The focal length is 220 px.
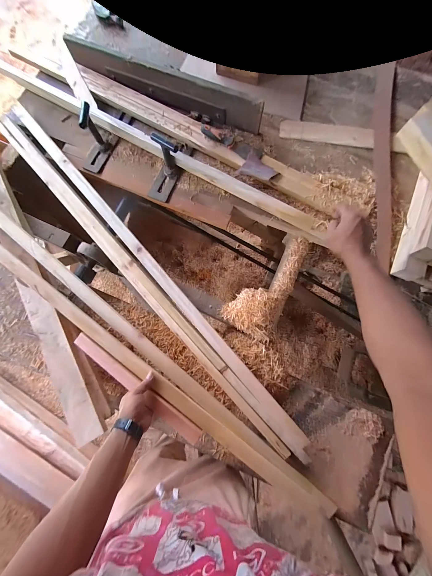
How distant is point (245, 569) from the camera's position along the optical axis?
0.734ft

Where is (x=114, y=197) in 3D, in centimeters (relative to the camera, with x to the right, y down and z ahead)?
(-32.4, -29.1, 71.2)

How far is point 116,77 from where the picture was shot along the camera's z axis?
0.761 meters

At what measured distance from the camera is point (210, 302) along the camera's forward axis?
2.171 ft

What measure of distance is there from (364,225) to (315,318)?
90.5cm

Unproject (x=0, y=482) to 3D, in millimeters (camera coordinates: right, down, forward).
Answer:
(-1318, 1192, 1362)

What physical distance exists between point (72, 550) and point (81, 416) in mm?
284

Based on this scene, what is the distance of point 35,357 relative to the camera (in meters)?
0.676

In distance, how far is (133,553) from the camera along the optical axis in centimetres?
25.1

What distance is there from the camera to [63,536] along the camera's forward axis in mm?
318

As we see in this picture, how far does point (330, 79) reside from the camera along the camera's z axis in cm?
77.8

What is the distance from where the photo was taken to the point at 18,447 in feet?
4.190

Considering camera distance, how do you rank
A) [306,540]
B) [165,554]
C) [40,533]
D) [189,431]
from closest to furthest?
[165,554] → [40,533] → [189,431] → [306,540]

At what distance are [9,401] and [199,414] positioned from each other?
138.9 centimetres

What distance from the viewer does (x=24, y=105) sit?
2.524 feet

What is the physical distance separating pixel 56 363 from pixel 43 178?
1.869ft

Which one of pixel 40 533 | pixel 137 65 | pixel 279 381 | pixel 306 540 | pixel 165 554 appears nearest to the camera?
pixel 165 554

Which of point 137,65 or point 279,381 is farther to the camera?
point 137,65

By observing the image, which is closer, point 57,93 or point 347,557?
point 347,557

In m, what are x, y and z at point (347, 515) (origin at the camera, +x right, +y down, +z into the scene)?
(0.348, 0.601, 0.587)

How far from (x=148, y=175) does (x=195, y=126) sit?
0.709 feet

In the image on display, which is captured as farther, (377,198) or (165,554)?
(377,198)

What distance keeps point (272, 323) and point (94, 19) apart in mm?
1346
